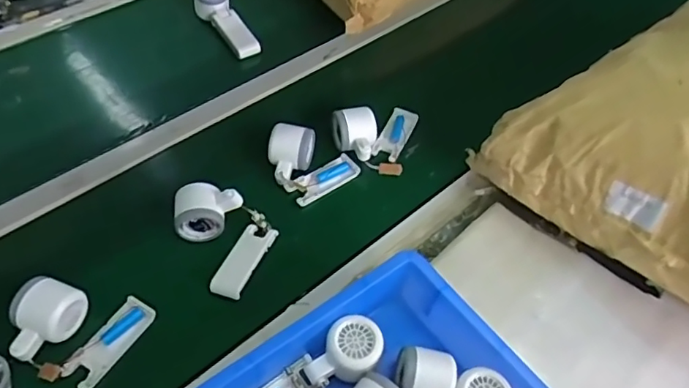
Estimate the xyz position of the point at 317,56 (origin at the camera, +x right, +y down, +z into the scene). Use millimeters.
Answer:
(-45, -231, 913)

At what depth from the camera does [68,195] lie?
72.3cm

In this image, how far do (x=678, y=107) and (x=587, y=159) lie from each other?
0.102 m

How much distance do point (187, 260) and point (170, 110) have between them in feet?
0.775

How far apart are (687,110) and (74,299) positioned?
0.679 m

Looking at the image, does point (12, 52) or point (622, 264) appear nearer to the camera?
point (622, 264)

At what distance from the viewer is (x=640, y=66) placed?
618 millimetres

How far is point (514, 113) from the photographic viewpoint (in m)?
0.668

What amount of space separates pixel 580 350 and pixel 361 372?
0.862 feet

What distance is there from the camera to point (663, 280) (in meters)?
0.613

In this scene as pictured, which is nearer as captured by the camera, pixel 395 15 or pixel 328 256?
pixel 328 256

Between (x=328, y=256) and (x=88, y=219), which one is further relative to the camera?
(x=88, y=219)

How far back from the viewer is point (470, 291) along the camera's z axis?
664mm

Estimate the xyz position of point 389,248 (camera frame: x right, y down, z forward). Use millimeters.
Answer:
(58, 70, 695)

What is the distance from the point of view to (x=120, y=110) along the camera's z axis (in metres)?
0.842

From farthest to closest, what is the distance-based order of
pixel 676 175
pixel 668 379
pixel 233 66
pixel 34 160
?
1. pixel 233 66
2. pixel 34 160
3. pixel 668 379
4. pixel 676 175

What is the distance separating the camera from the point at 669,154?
0.567 m

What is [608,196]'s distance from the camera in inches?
23.99

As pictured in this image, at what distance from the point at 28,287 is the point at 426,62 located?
0.732m

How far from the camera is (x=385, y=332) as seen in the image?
2.098 feet

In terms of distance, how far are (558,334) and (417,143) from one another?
1.091 feet

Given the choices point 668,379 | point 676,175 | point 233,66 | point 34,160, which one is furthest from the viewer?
point 233,66

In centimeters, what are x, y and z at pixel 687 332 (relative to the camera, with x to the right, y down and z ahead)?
(40.8, 16.5, 64.6)
